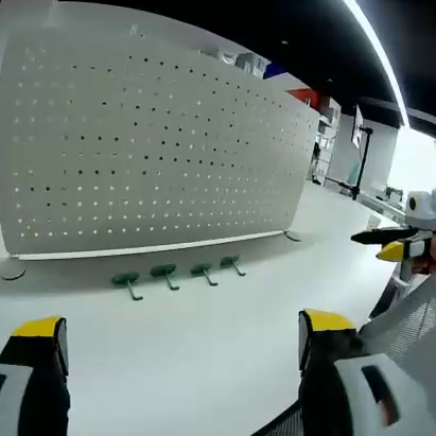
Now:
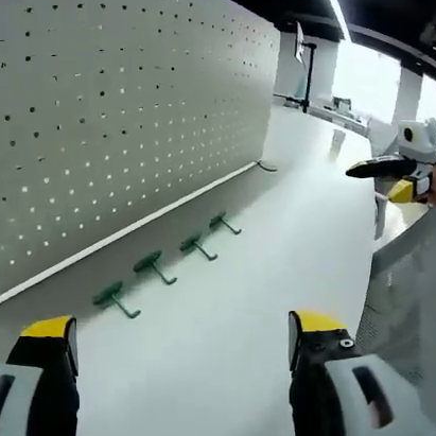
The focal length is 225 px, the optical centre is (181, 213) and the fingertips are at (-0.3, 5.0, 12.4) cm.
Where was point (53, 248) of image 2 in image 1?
[98, 237]
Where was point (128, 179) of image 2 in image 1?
[168, 209]
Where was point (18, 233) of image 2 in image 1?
[78, 215]
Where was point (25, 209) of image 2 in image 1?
[90, 201]
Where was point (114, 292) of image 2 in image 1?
[129, 280]
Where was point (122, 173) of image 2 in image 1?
[165, 203]
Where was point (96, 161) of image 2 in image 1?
[148, 188]
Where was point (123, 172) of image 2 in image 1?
[166, 202]
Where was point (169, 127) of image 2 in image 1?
[207, 180]
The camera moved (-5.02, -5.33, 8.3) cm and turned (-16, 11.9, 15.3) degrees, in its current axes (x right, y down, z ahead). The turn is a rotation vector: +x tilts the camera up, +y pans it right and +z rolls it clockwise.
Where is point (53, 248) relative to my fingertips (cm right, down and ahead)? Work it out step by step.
Same point in image 1: (98, 237)
Lens distortion: significant, but it mostly cancels in the depth
Without the rotation = (98, 237) rotated by (16, -11.9, -15.3) degrees = (42, 204)
Disparity in y = 204 - 248 = -44 px
Pixels from centre = 204 - 213 = -9 px
Depth = (focal length * move down - pixels from centre * move ahead) / disparity = (225 * (-5.33) - (-9) * 8.3) / (-44) = (-1199.25 - (-74.7)) / (-44) = -1124.55 / (-44) = 25.6 cm
Right of the camera ~ -16.6 cm
Down from the camera ~ 4.5 cm
Offset = (right, down, depth) - fingertips = (-16.6, 4.5, 25.6) - (-0.3, 5.0, 12.4) = (-16.3, -0.5, 13.2) cm
Between the fingers? no
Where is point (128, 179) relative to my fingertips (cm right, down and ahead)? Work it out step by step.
Same point in image 1: (168, 209)
Lens distortion: small
Without the rotation = (168, 209) rotated by (16, -11.9, -15.3) degrees = (109, 154)
Disparity in y = 154 - 179 = -25 px
Pixels from centre = 154 - 213 = -59 px
Depth = (focal length * move down - pixels from centre * move ahead) / disparity = (225 * (-5.33) - (-59) * 8.3) / (-25) = (-1199.25 - (-489.7)) / (-25) = -709.55 / (-25) = 28.4 cm
Right of the camera ~ -6.8 cm
Down from the camera ~ -4.4 cm
Offset = (right, down, depth) - fingertips = (-6.8, -4.4, 28.4) - (-0.3, 5.0, 12.4) = (-6.5, -9.4, 16.0) cm
Between the fingers? no
